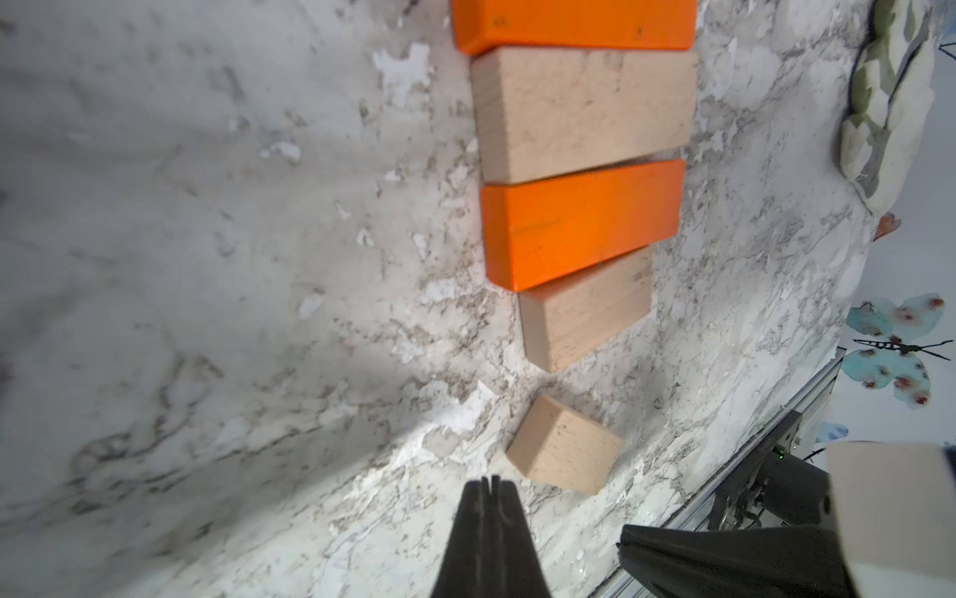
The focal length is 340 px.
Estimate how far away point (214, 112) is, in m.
0.065
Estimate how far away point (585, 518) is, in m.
0.194
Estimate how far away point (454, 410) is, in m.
0.119
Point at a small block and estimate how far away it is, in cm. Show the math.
Pixel: (564, 451)
Edge pixels: (546, 484), (583, 415)
Size in the image = √((583 − 546)² + (484 − 415)²) = 78 px
Physical size ≈ 3.1 cm
Depth = focal length × physical size ÷ size in the image = 340 × 3.1 ÷ 78 = 13.5 cm
